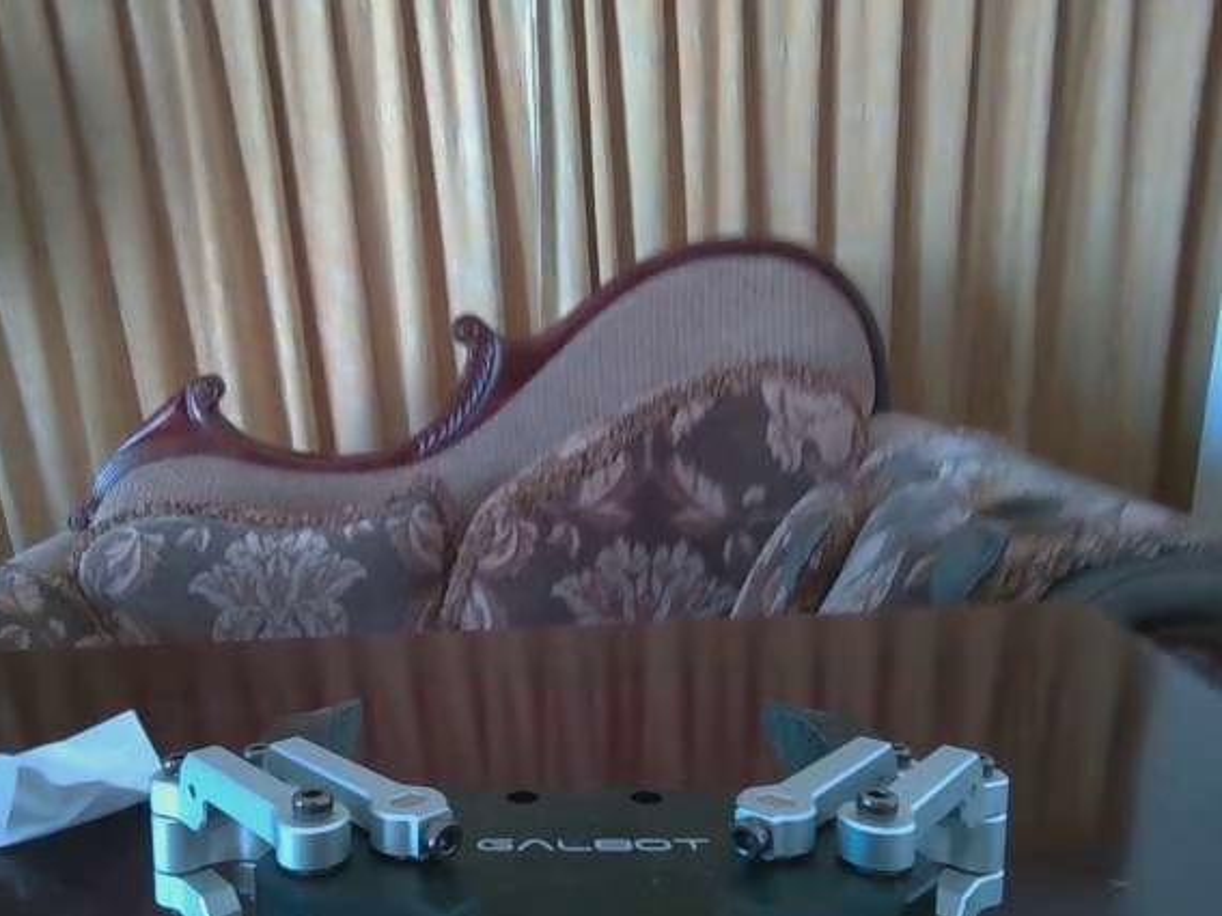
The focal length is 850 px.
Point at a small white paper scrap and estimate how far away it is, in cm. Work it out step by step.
Pixel: (50, 772)
Edges: (37, 748), (64, 828)
Apparent size = √((64 - 37)² + (828 - 748)²) = 84 px
True size ≈ 3.9 cm
Depth = focal length × true size / apparent size = 850 × 3.9 / 84 = 39.5 cm
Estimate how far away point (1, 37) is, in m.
2.071
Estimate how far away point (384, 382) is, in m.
2.254
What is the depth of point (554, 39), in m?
2.010
